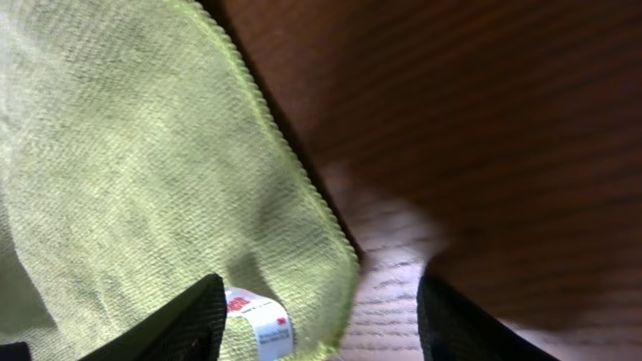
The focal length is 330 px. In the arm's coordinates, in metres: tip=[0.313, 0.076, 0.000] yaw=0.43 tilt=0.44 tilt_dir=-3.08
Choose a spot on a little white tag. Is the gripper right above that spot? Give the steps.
Little white tag: pixel (251, 306)
Spot straight below the gripper: (332, 278)
Offset right in the picture ≈ -0.032 m
Offset up in the picture ≈ -0.021 m
Picture right, in the arm's axes = (cos(yaw), sin(yaw)) = (cos(0.43), sin(0.43)) = (0.909, 0.417)
Picture up, in the arm's axes = (-sin(yaw), cos(yaw)) = (-0.417, 0.909)
Move = offset right * picture right + offset up * picture up = -0.032 * (0.909, 0.417) + (-0.021) * (-0.417, 0.909) = (-0.020, -0.032) m
Target = tip + move = (0.313, 0.076) + (-0.020, -0.032) = (0.293, 0.044) m
Distance to move = sqrt((-0.020)^2 + (-0.032)^2) = 0.038 m
Lined up (within 0.02 m)? 0.038 >= 0.02, so no
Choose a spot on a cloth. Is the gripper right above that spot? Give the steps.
Cloth: pixel (158, 196)
Spot straight below the gripper: (332, 278)
Offset right in the picture ≈ -0.075 m
Offset up in the picture ≈ 0.017 m
Picture right, in the arm's axes = (cos(yaw), sin(yaw)) = (cos(0.43), sin(0.43)) = (0.909, 0.417)
Picture up, in the arm's axes = (-sin(yaw), cos(yaw)) = (-0.417, 0.909)
Move = offset right * picture right + offset up * picture up = -0.075 * (0.909, 0.417) + 0.017 * (-0.417, 0.909) = (-0.075, -0.016) m
Target = tip + move = (0.313, 0.076) + (-0.075, -0.016) = (0.238, 0.060) m
Distance to move = sqrt((-0.075)^2 + (-0.016)^2) = 0.077 m
Lined up (within 0.02 m)? 0.077 >= 0.02, so no
